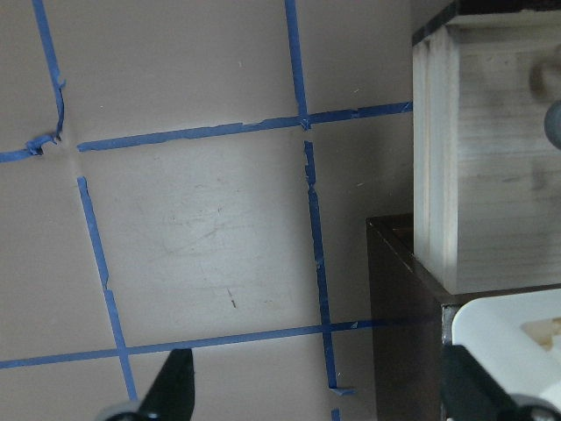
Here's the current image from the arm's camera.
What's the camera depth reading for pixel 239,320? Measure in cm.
47.0

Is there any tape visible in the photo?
Yes, there is.

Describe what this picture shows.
A greyish surface is marked with a grid of blue tape lines, with dark brown and pale wooden box-like furniture and a white rounded object on the right, and dark gripper parts at the bottom edge.

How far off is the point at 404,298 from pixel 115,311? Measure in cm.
32.5

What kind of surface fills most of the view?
A plain greyish-beige surface

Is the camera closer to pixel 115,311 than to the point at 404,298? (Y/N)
N

